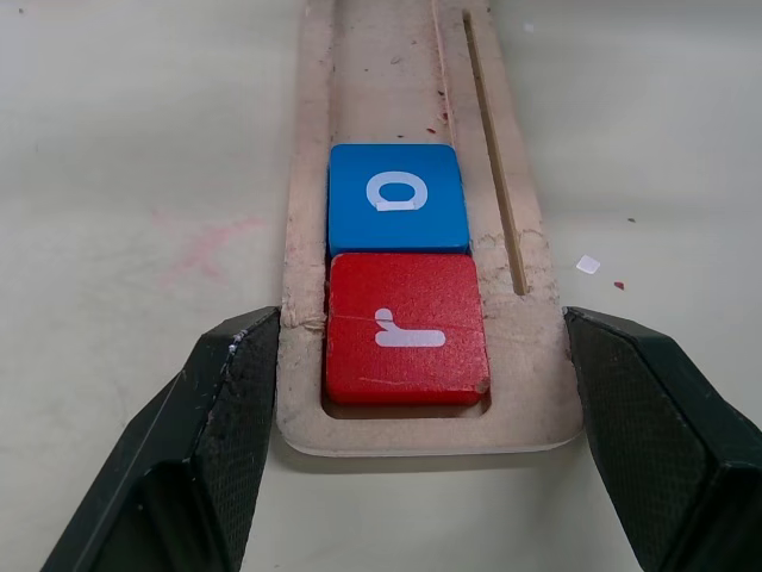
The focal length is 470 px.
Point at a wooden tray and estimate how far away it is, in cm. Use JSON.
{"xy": [395, 70], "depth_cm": 14.1}
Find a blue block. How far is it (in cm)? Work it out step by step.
Location: (395, 196)
Endpoints: (329, 200), (463, 200)
Size in the image = 463 - 329 = 134 px
Actual size ≈ 3.1 cm
Depth = focal length × actual size / size in the image = 470 × 3.1 / 134 = 10.9 cm
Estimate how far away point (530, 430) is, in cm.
9.1
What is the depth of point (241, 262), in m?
0.112
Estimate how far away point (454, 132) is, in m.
0.127
